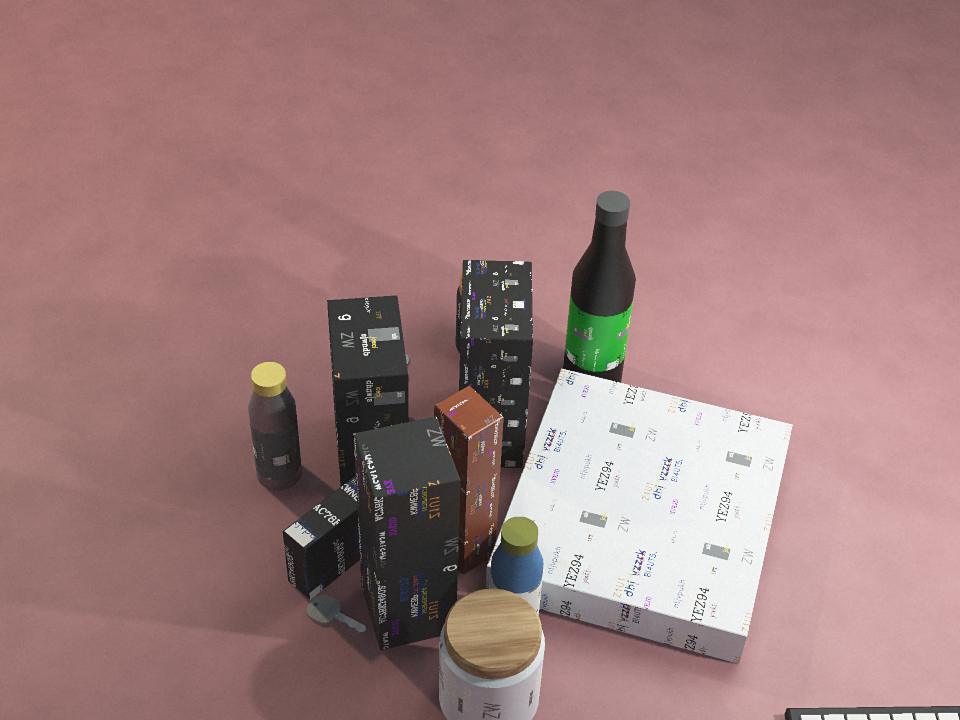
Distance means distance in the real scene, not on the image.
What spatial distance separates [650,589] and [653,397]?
0.223 metres

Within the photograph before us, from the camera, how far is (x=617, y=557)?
4.170 feet

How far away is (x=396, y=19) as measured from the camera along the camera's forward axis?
75.37 inches

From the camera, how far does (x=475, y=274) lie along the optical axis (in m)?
1.323

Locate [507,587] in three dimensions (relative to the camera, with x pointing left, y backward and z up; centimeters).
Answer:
(-2.2, -119.2, -18.6)

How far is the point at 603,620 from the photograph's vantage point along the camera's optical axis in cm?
126.5

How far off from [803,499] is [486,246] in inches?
18.02

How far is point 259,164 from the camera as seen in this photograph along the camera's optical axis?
1.699 m

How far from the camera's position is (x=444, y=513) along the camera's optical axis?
1.137 meters

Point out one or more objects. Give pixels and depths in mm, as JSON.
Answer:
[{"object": "box", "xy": [366, 371], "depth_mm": 1258}]

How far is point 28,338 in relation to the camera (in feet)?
4.901

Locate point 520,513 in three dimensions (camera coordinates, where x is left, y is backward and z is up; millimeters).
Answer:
(-36, -1301, -137)

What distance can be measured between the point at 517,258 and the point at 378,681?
54.7 cm

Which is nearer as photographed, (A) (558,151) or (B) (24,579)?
(B) (24,579)

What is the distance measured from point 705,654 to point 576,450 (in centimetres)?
22.2

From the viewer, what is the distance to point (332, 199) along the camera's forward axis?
165.9 centimetres

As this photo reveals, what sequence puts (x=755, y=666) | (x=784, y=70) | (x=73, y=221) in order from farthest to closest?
(x=784, y=70) → (x=73, y=221) → (x=755, y=666)

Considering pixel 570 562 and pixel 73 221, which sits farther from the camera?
pixel 73 221
